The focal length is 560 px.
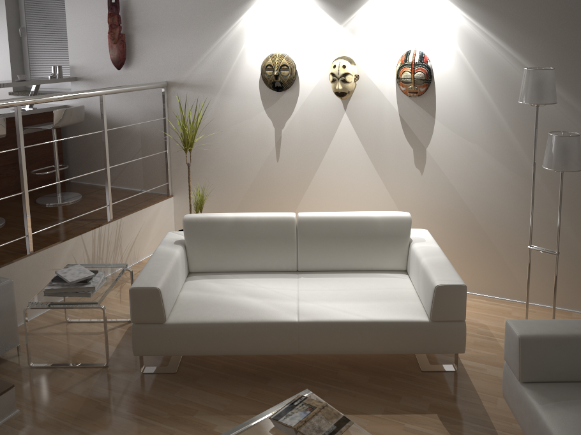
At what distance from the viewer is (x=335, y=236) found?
3596 millimetres

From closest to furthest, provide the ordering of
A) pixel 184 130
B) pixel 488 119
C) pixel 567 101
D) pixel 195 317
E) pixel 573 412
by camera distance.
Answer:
pixel 573 412, pixel 195 317, pixel 567 101, pixel 488 119, pixel 184 130

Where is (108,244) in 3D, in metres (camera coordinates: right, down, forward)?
(-1.44, 0.21, 4.51)

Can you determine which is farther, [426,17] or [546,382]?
[426,17]

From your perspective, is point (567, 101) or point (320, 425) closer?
point (320, 425)

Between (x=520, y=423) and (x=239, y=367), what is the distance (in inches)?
59.4

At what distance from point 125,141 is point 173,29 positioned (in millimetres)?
1205

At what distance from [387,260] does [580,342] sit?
4.26ft

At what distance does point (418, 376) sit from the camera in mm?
3273

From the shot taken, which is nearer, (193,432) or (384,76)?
(193,432)

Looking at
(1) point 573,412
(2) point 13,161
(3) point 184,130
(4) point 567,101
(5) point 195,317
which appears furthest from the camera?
(2) point 13,161

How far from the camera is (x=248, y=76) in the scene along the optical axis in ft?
14.7

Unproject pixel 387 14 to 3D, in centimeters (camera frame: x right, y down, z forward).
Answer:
(70, -145, 386)

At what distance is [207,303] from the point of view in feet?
10.6

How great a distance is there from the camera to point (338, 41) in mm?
4072

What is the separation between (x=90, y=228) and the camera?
14.2 feet

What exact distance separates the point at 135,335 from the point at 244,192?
196 centimetres

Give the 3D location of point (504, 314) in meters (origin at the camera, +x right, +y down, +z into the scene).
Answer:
(1.44, 0.64, 3.91)

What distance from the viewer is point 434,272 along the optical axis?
3.15 m

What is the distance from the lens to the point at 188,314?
315 cm

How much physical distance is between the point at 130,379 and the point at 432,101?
262 centimetres

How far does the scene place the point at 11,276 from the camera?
374 centimetres

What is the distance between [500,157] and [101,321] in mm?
2917
